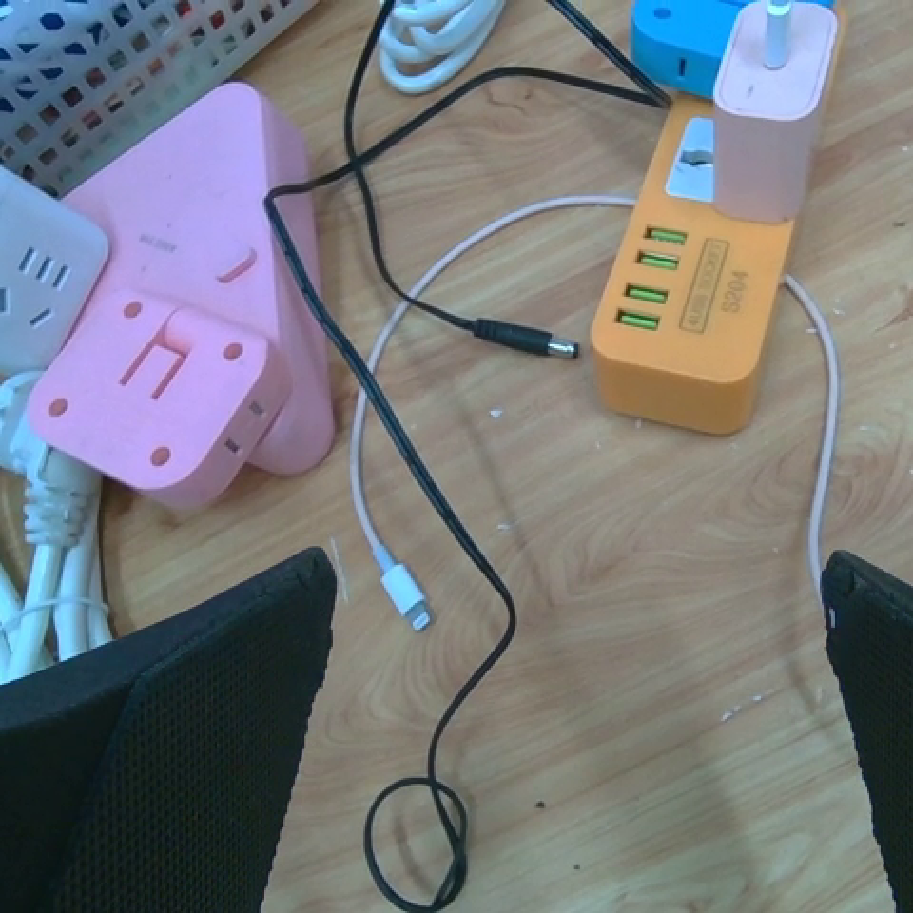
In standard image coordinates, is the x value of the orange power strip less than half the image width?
no
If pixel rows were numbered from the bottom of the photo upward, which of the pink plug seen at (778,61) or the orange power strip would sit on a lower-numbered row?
the orange power strip
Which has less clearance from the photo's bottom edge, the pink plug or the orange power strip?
the orange power strip
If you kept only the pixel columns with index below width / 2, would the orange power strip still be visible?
no
